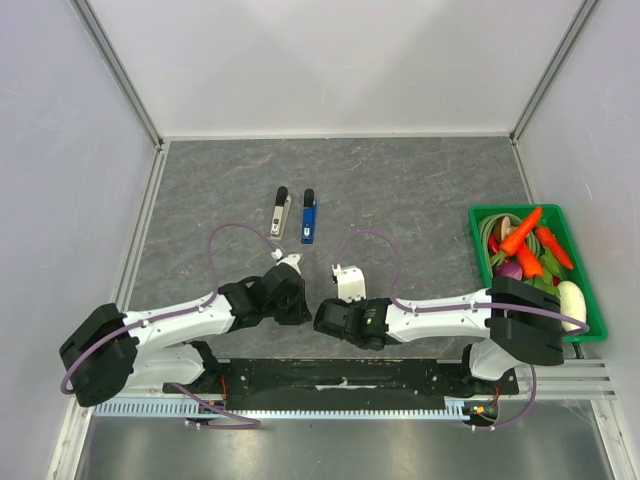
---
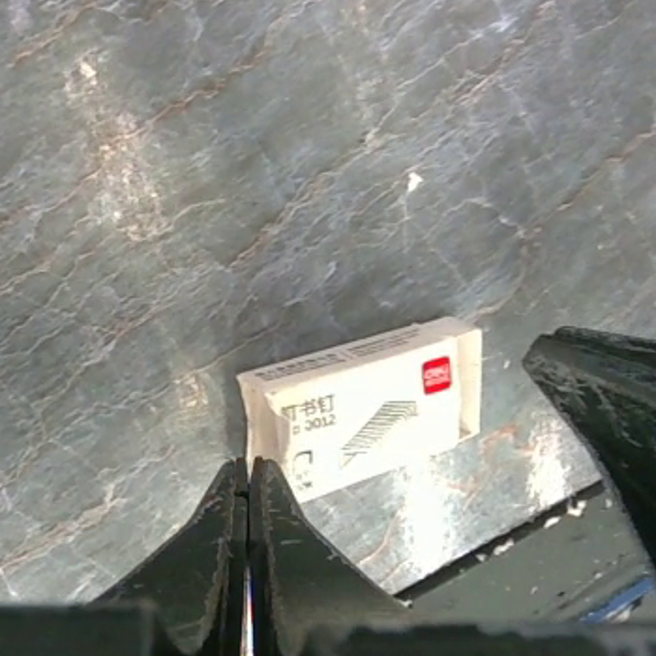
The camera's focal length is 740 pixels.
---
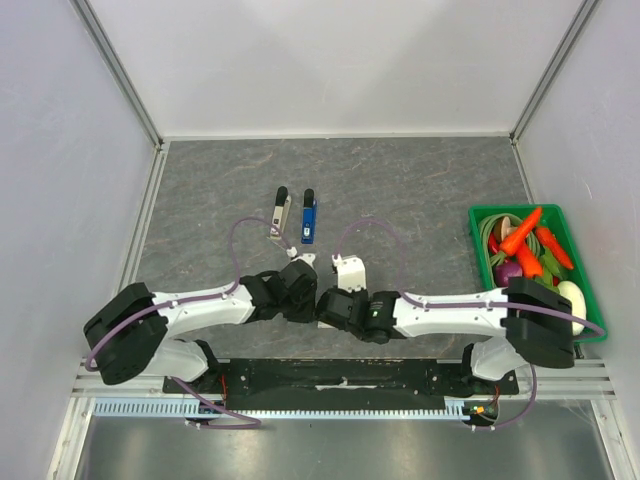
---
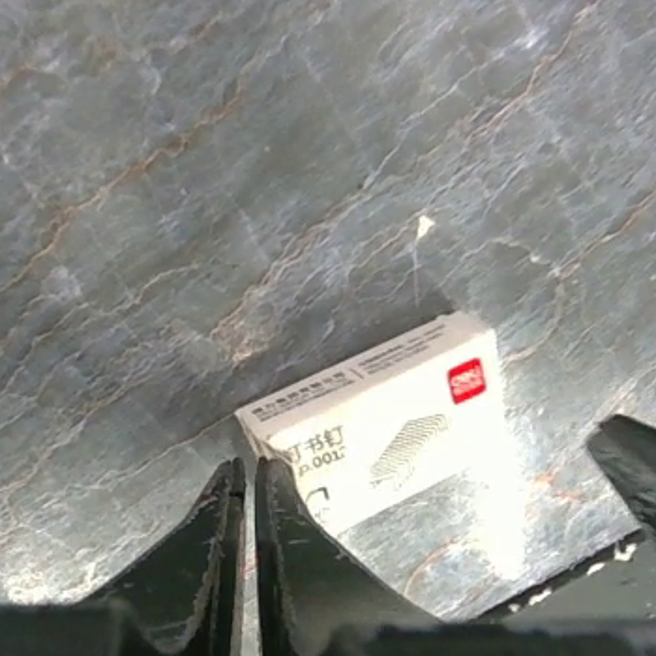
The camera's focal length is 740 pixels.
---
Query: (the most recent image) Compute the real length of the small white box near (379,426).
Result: around 49 mm
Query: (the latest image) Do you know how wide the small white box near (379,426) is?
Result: Best guess: 33 mm.
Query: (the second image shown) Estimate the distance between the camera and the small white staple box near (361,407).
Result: Close to 169 mm.
